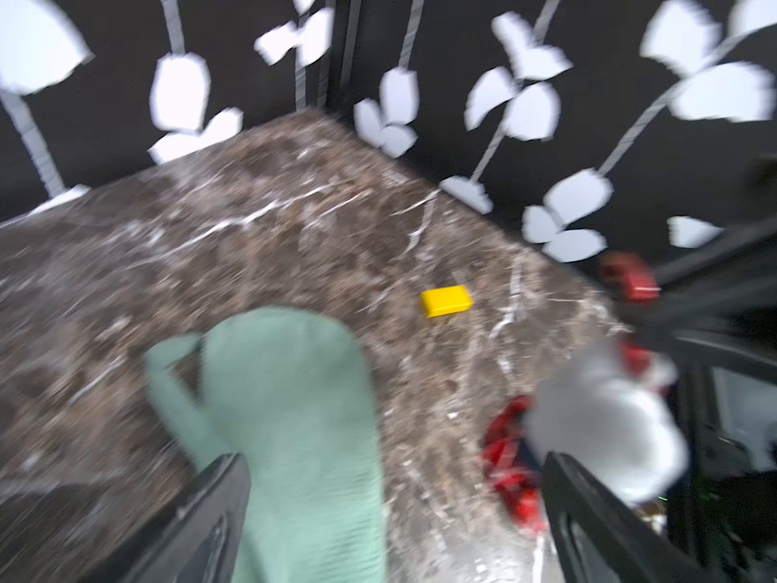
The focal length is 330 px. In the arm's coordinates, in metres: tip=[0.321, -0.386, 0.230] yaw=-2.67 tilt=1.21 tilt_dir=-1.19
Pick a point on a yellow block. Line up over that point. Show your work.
Yellow block: at (446, 300)
Spot straight below the gripper: (330, 544)
Error right in the picture ≈ 0.112 m
Error up in the picture ≈ 0.229 m
Picture right, in the arm's axes = (cos(yaw), sin(yaw)) = (cos(-2.67), sin(-2.67)) = (-0.891, -0.454)
Picture up, in the arm's axes = (-sin(yaw), cos(yaw)) = (0.454, -0.891)
Move = error right × picture right + error up × picture up = 0.112 × (-0.891, -0.454) + 0.229 × (0.454, -0.891) = (0.004, -0.255) m
Target = tip + move = (0.321, -0.386) + (0.004, -0.255) = (0.325, -0.641) m
Distance to move = √(0.004² + (-0.255)²) = 0.255 m
Lined up before moving (within 0.02 m)? 0.255 ≥ 0.02, so no
